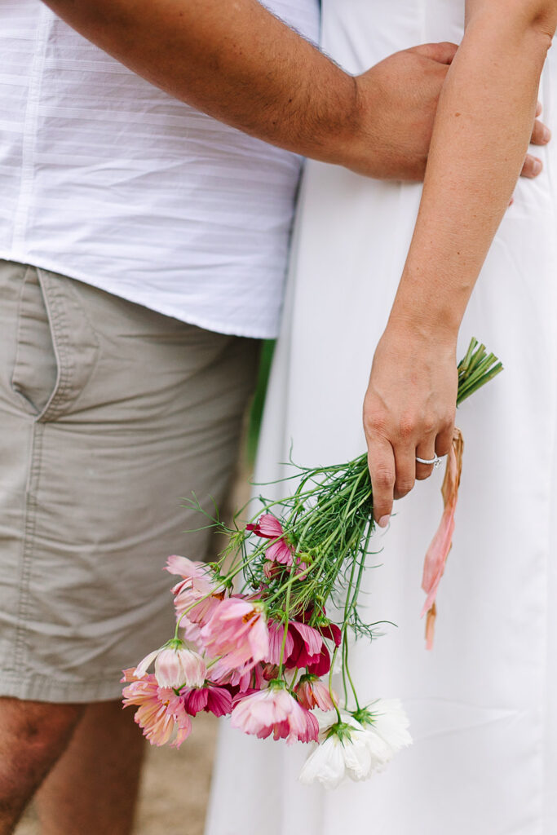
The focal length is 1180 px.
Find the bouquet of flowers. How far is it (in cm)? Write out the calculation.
Position in the image: (289, 620)
Endpoints: (179, 744), (480, 346)
Size in pixels = √((480 − 179)² + (744 − 346)²) = 499 px
Physical size ≈ 43.0 cm
Distance = focal length × physical size / size in pixels = 1180 × 43.0 / 499 = 101.7 cm
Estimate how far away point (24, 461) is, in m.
1.156
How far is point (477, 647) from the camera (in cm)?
118.7
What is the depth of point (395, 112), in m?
1.100
